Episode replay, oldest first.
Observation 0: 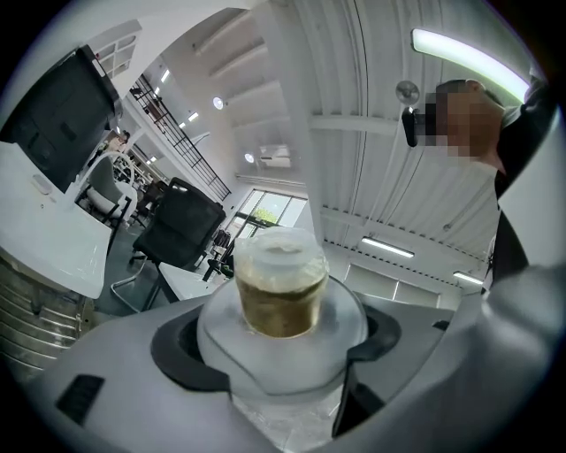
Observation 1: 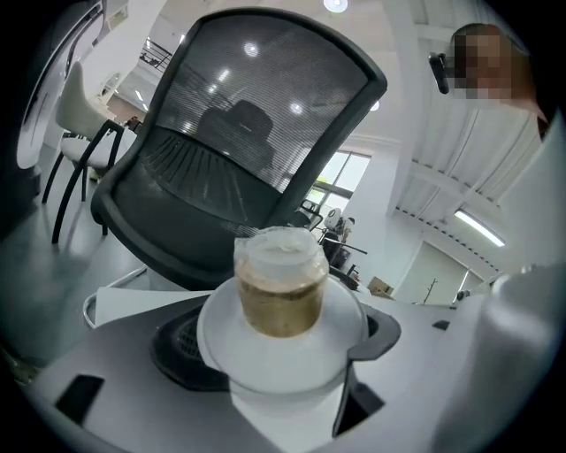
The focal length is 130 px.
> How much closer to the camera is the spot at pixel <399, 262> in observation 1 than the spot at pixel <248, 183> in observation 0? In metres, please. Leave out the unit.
4.39
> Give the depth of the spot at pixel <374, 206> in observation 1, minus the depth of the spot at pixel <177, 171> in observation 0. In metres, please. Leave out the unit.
-1.27
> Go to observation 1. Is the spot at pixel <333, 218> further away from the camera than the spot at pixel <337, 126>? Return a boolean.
True
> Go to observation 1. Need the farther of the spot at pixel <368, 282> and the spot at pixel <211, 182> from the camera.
spot at pixel <368, 282>
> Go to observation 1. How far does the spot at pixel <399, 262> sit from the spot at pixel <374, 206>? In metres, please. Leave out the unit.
1.61
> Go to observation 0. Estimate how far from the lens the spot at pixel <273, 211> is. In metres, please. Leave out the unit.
6.00
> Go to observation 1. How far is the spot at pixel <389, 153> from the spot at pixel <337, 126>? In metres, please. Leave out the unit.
4.95
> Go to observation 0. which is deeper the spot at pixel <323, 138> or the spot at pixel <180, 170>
spot at pixel <180, 170>
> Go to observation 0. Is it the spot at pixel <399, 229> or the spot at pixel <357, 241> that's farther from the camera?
spot at pixel <357, 241>
